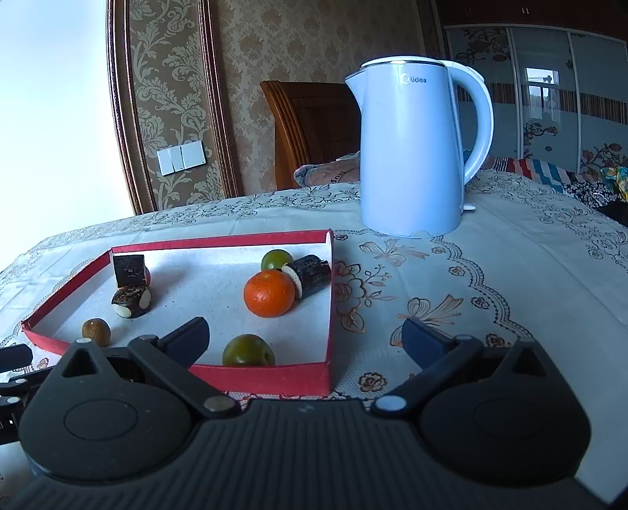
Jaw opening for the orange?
I'd estimate 4.3 cm.
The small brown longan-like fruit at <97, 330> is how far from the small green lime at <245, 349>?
roughly 15.5 cm
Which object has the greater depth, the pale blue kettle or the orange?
I think the pale blue kettle.
